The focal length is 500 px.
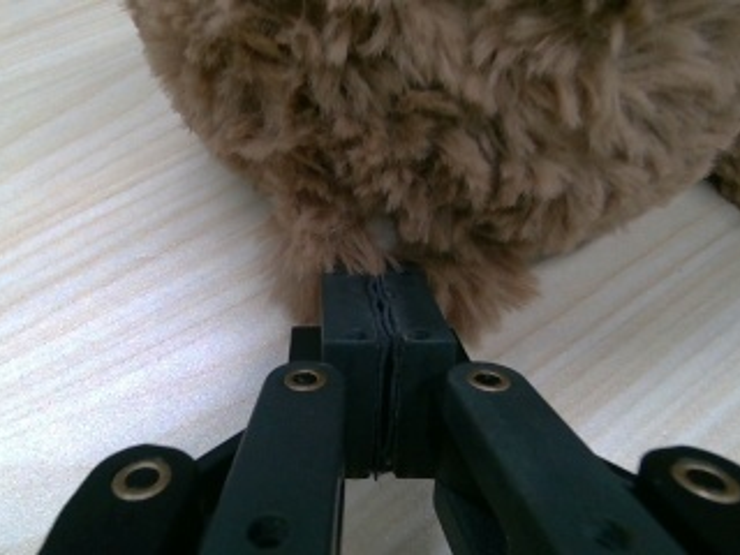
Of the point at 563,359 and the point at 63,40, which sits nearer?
the point at 563,359

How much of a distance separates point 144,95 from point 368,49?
10.3 cm

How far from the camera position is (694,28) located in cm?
8.5

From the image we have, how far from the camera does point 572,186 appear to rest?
0.318 feet

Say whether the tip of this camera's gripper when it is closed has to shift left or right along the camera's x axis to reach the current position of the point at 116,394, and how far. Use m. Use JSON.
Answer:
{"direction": "left", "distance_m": 0.054}

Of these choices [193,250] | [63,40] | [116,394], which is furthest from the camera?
[63,40]

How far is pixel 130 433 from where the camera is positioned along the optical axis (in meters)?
0.10

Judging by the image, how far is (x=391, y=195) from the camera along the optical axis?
0.09m

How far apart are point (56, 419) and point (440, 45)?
106 millimetres

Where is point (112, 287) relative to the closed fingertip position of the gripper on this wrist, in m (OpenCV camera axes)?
(-0.063, -0.005, 0.005)

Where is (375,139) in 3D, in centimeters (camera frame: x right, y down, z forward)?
(0.1, -2.6, 9.5)

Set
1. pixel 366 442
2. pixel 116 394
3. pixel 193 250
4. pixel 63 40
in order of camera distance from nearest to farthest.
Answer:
1. pixel 366 442
2. pixel 116 394
3. pixel 193 250
4. pixel 63 40

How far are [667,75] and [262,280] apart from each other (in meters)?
0.09

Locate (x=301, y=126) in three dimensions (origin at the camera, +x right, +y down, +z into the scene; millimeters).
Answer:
(-11, -25, 82)

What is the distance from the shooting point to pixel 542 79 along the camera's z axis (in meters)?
0.09

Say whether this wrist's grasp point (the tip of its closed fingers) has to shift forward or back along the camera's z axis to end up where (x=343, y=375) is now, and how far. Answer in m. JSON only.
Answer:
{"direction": "back", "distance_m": 0.036}

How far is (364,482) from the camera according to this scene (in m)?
0.10

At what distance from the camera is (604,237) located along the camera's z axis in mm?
136

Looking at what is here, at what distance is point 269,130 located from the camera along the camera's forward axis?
0.275 ft

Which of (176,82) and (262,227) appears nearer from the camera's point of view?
(176,82)

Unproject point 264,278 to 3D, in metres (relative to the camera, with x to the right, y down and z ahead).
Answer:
(-0.026, 0.000, 0.123)

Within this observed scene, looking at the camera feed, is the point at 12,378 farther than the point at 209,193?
No

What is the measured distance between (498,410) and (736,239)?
0.11 m

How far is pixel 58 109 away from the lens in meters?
0.15

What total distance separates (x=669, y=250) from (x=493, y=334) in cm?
6.3

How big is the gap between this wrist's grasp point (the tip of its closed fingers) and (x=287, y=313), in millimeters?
18

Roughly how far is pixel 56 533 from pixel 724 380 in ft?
0.42
